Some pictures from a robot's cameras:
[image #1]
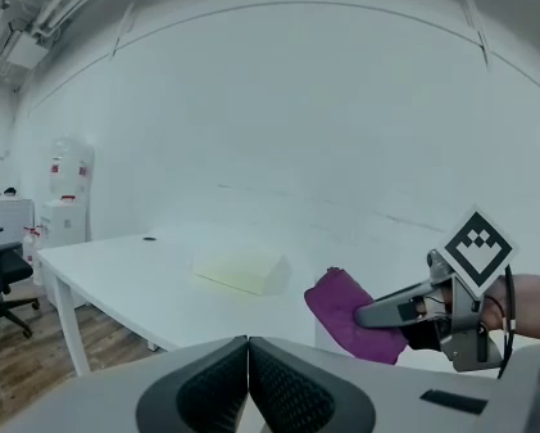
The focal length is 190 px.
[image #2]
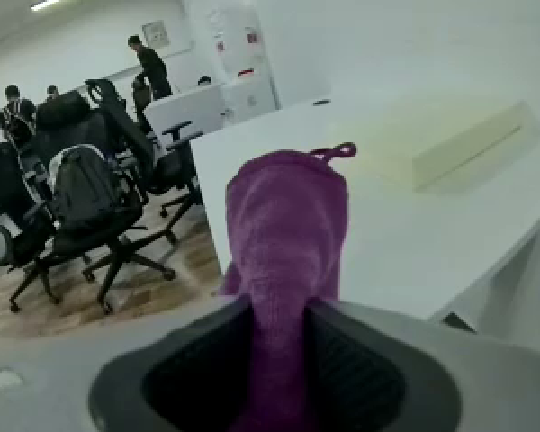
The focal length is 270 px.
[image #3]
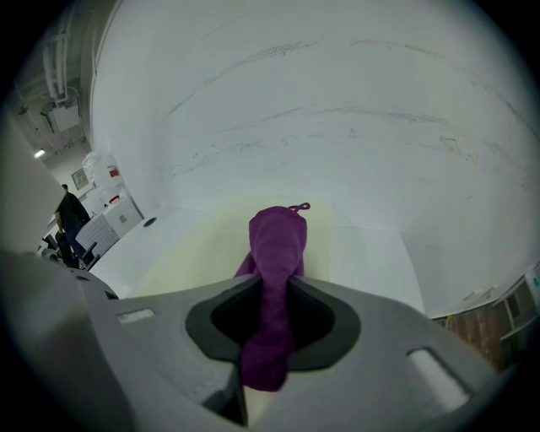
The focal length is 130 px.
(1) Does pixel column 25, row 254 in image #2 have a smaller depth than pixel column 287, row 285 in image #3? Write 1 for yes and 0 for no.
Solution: 0
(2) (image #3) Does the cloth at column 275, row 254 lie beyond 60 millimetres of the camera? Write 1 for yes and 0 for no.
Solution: 1
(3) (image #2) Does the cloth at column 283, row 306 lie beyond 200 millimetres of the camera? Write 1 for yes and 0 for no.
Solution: 0
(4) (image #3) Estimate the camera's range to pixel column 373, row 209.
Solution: approximately 195 millimetres
